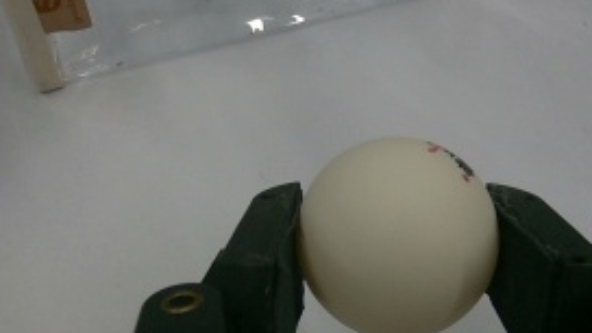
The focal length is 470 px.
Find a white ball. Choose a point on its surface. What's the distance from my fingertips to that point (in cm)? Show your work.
Where the fingertips would meet: at (391, 229), depth ≈ 11.2 cm
White ball: at (397, 240), depth ≈ 7.2 cm
Ahead = object depth - fingertip depth = 7.2 - 11.2 = -4.0 cm
Right of the fingertips ≈ -0.2 cm
Down from the fingertips ≈ -0.1 cm
Straight-line distance = sqrt(ahead^2 + right^2 + down^2) = sqrt((-4.0)^2 + (-0.2)^2 + (-0.1)^2) = 4.0 cm
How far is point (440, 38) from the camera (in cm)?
25.5
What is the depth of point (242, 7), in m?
0.25
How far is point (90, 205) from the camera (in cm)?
18.0
